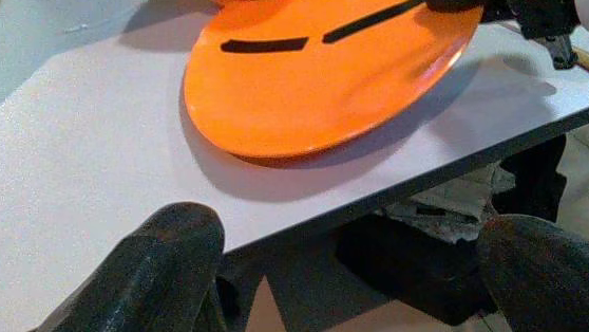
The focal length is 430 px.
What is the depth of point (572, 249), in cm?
7.5
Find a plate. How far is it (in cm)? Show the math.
Position in the image: (296, 100)
Edge pixels: (187, 106), (480, 8)
Span in pixels = sqrt((480 - 187)^2 + (106 - 8)^2) = 309 px
Physical span ≈ 21.0 cm
Depth = focal length * physical span / span in pixels = 430 * 21.0 / 309 = 29.2 cm
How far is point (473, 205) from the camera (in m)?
0.814
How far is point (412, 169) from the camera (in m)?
0.260
